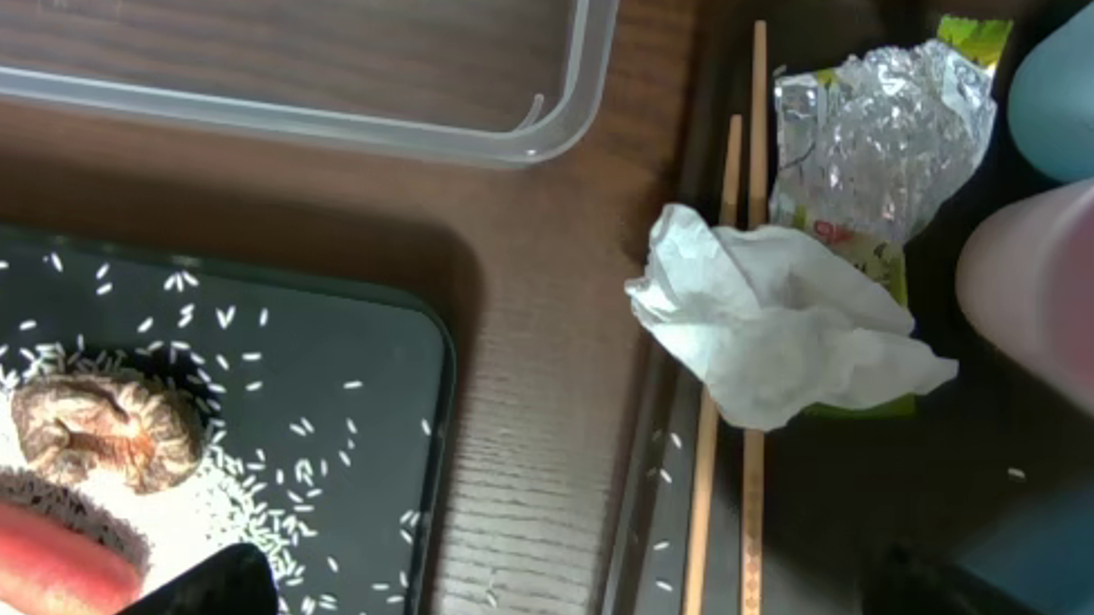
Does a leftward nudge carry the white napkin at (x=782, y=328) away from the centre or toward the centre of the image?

toward the centre

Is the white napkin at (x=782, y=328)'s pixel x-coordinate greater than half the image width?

yes

